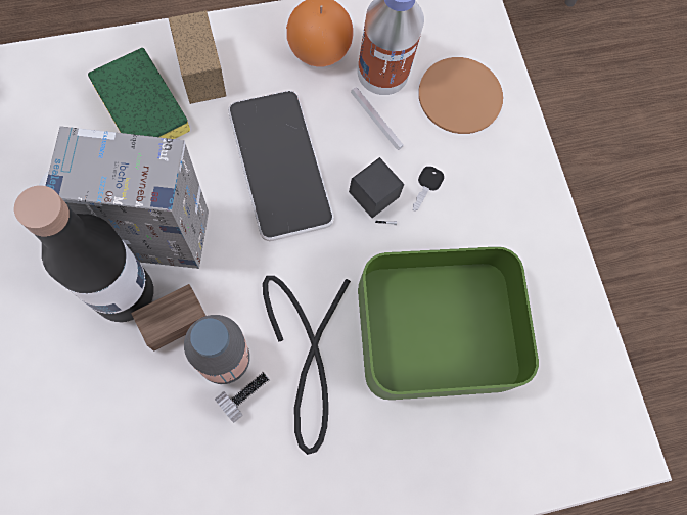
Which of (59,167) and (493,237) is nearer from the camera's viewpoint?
(59,167)

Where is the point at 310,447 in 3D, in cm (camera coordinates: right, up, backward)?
(-3.1, -17.7, -63.1)

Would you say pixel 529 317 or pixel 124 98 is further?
pixel 124 98

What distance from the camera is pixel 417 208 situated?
706 mm

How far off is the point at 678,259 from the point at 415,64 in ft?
3.937

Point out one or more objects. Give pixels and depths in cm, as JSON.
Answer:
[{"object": "bin", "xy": [446, 323], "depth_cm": 67.2}, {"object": "block", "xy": [375, 187], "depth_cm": 67.1}, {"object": "bottle", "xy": [85, 254], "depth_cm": 49.8}, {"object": "sponge", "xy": [139, 97], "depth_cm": 69.6}]

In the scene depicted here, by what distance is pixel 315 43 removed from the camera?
0.697 m

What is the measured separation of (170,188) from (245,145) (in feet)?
0.642

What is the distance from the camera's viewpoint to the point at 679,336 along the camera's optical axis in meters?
1.618

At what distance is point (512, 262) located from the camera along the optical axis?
2.151 feet

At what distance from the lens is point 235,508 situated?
2.004ft

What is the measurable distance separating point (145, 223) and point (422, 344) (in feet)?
0.943

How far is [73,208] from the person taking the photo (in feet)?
1.760

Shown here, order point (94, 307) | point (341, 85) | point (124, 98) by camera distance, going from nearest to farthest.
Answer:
point (94, 307) < point (124, 98) < point (341, 85)

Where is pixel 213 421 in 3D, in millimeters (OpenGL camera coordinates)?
(-122, -154, -632)

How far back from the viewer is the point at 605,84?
1809 mm

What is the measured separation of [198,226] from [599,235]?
1.291m

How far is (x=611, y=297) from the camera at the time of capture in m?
1.635
